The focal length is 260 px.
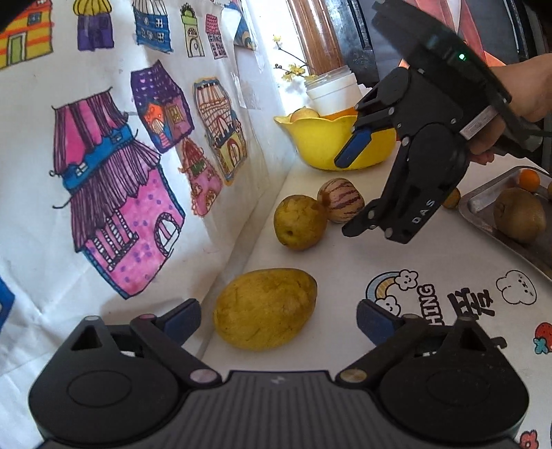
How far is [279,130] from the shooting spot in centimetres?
41.3

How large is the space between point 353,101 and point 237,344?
1.175 feet

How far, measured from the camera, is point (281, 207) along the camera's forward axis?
23.8 centimetres

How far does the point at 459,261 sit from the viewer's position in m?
0.180

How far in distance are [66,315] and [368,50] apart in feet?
2.633

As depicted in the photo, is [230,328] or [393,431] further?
[230,328]

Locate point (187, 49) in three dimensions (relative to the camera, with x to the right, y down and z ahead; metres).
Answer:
(-0.081, -0.169, 0.171)

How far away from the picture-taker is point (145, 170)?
134 millimetres

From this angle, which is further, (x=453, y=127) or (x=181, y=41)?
(x=181, y=41)

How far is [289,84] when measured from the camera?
40.3 centimetres

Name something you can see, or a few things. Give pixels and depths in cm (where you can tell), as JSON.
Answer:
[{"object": "mango", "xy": [265, 308], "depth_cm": 14.3}, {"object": "wall", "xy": [104, 173], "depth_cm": 10.7}, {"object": "tray", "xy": [511, 221]}]

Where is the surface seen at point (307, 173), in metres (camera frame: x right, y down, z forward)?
(0.048, -0.108, 0.412)

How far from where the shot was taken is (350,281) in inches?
7.94

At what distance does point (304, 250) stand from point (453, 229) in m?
0.156

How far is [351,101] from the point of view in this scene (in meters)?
0.333

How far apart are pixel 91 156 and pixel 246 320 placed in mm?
123

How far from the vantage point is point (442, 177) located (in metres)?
0.129

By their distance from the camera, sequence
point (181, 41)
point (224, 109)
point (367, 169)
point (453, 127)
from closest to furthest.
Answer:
point (453, 127) → point (181, 41) → point (224, 109) → point (367, 169)
